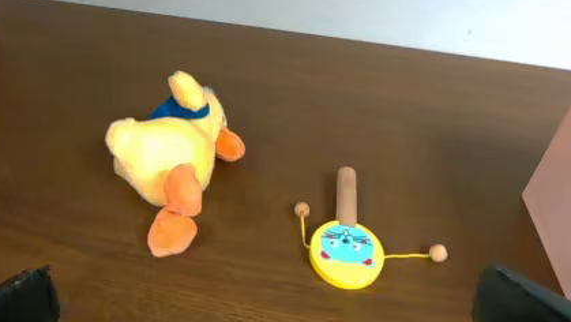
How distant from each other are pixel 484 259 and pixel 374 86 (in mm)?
244

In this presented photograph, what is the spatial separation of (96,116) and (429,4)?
1.387 feet

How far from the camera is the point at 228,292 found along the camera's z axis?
0.282 meters

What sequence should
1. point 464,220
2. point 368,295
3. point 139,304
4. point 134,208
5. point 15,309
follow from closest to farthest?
point 15,309 → point 139,304 → point 368,295 → point 134,208 → point 464,220

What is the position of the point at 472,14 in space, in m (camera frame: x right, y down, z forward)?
(0.237, -0.187, 0.559)

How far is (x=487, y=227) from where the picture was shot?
348 millimetres

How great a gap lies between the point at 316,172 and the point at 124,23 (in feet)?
1.233

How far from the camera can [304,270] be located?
0.301 m

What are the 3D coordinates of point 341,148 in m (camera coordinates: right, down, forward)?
(0.051, -0.012, 0.410)

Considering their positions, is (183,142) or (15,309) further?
(183,142)

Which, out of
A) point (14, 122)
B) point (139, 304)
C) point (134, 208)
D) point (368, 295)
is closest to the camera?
point (139, 304)

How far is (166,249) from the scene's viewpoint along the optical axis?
292mm

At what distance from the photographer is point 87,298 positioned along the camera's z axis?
0.269 m

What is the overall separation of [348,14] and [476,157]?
26.9 centimetres

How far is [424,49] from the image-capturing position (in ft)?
1.959

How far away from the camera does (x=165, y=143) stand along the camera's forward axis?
0.303 m

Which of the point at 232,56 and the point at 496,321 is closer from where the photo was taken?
the point at 496,321

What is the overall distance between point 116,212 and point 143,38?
12.00 inches

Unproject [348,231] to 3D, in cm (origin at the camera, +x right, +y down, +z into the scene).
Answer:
(4.3, 4.9, 31.5)

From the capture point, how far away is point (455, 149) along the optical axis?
424 mm

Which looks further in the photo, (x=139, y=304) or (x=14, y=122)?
(x=14, y=122)

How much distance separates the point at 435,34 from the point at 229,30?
0.275m

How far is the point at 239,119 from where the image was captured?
0.431 meters
